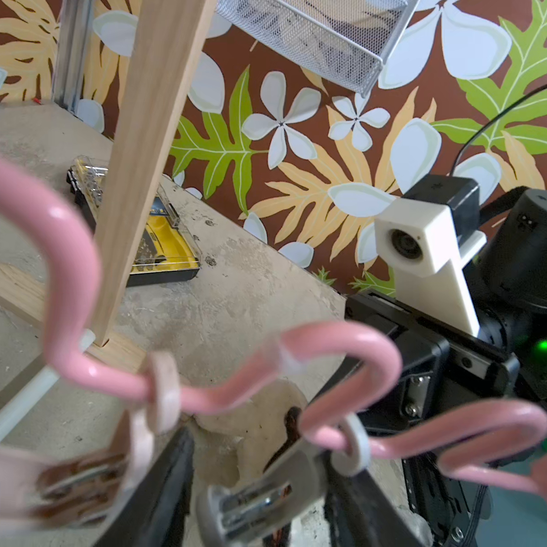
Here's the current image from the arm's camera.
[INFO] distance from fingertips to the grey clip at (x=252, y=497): 0.014 metres
